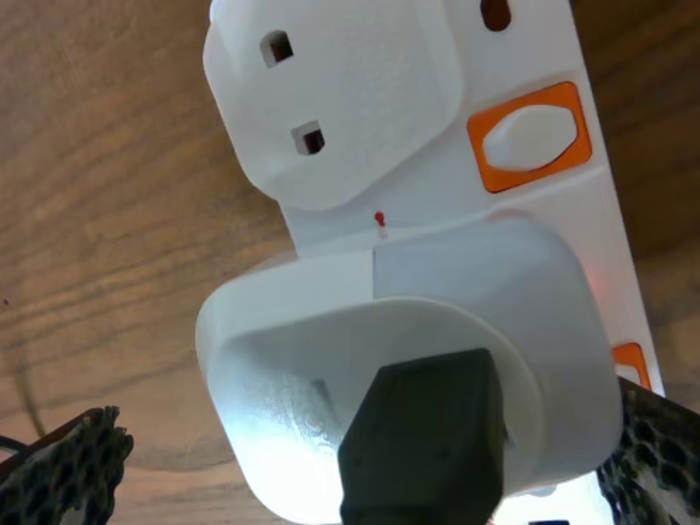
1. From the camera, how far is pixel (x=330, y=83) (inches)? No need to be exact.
about 4 in
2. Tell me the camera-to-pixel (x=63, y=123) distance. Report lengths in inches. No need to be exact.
about 6 in
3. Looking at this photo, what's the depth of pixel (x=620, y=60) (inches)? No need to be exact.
about 4 in
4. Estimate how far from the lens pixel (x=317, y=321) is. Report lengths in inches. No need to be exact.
about 3 in
